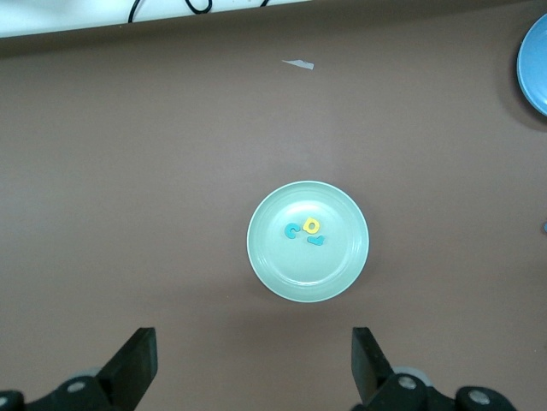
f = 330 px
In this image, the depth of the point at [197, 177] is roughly 567 mm.
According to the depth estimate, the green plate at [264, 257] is 553 mm from the camera.
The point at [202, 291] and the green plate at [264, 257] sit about 124 mm from each other.
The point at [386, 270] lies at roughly 563 mm from the camera.
